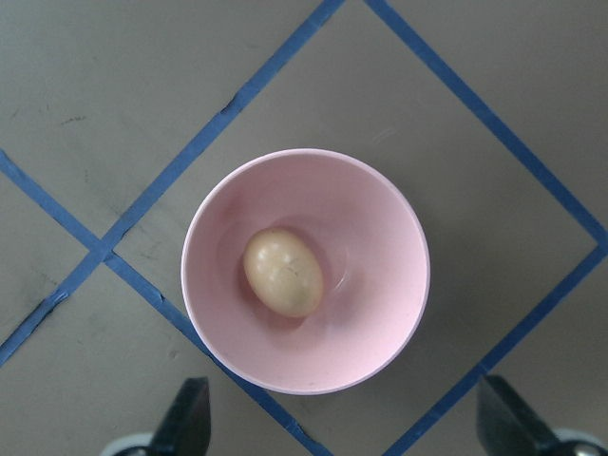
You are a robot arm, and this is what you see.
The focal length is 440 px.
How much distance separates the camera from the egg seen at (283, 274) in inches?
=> 10.4 inches
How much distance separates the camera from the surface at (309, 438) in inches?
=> 11.9 inches
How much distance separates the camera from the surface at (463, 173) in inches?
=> 11.4 inches
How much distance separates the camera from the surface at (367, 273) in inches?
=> 11.1 inches
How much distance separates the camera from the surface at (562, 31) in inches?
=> 11.1 inches
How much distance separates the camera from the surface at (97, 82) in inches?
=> 11.1 inches
